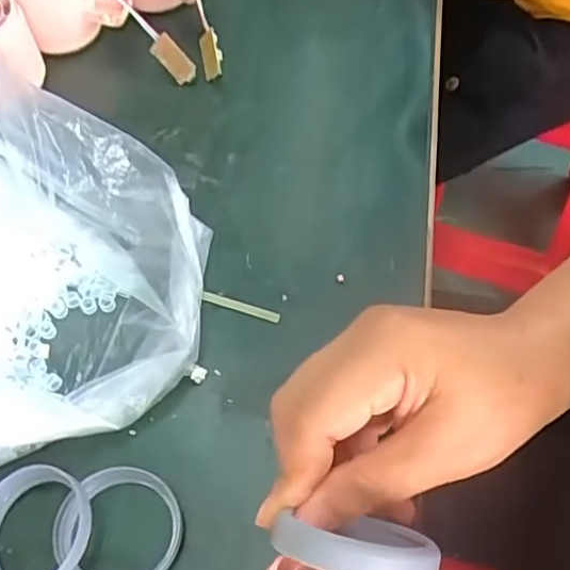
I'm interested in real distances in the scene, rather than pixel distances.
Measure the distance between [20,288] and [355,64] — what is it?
0.25 meters

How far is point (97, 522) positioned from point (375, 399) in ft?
0.53

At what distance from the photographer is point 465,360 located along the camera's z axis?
0.23 meters

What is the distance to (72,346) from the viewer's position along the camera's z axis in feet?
1.19

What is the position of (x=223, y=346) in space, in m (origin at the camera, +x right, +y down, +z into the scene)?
(-0.033, 0.034, 0.352)

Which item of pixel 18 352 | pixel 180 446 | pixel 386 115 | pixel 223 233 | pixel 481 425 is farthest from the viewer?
pixel 386 115

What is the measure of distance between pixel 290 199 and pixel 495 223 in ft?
3.31

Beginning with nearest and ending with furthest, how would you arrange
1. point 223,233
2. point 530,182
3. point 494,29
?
1. point 223,233
2. point 494,29
3. point 530,182

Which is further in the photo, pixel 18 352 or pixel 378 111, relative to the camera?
pixel 378 111

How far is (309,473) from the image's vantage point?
0.23 m

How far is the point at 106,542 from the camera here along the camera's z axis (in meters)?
0.30

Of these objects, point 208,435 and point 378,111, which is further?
point 378,111

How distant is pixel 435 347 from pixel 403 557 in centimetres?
7.5

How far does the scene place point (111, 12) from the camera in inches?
18.43

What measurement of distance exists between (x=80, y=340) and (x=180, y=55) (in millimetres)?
209

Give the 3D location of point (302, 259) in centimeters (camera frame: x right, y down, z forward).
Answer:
(1.0, -1.3, 37.8)

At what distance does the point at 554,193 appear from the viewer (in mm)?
1288

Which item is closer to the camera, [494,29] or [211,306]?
[211,306]

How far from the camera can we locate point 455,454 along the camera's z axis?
0.23m

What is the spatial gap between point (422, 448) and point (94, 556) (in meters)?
0.17

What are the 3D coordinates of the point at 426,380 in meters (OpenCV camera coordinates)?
(0.051, 0.034, 0.229)

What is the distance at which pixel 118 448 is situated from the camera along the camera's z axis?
1.061 ft

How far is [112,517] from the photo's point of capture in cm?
30.3
